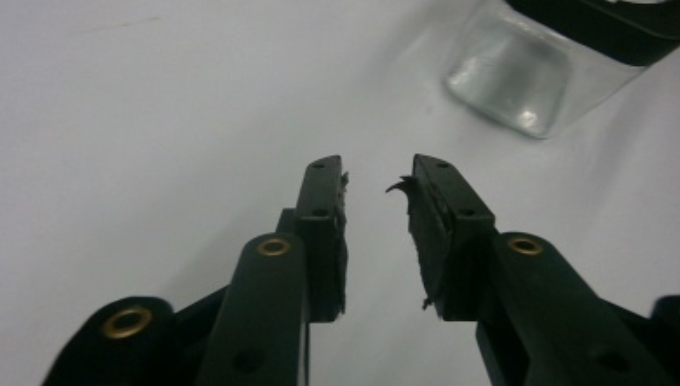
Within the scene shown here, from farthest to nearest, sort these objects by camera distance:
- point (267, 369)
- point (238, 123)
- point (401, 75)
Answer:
point (401, 75) → point (238, 123) → point (267, 369)

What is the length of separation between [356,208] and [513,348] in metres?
0.116

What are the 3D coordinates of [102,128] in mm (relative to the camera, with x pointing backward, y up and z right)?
(-176, 30, -109)

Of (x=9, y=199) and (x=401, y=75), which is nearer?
(x=9, y=199)

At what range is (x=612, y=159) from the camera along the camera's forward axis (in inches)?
8.08

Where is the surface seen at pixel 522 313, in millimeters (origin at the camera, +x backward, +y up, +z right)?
(-57, -19, 28)

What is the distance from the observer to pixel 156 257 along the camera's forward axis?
156mm

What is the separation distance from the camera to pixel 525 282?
6.3cm

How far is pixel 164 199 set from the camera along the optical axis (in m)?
0.166

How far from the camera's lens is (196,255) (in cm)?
15.9

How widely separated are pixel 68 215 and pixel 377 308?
0.134 m

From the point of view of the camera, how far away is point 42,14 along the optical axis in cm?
19.6

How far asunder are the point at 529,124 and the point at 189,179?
0.581 ft

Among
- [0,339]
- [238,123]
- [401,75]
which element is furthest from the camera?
[401,75]

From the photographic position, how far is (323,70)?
0.672 ft

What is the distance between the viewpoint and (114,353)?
0.053 m

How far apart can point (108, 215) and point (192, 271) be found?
4.3 cm

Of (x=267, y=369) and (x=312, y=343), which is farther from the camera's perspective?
(x=312, y=343)

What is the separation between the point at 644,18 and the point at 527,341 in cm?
13.6

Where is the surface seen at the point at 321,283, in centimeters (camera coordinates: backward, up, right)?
(-8.0, -1.9, -0.4)

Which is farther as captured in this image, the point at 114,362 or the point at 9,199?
the point at 9,199

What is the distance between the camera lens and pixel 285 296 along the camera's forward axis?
0.062 metres

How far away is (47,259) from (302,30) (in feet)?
0.534
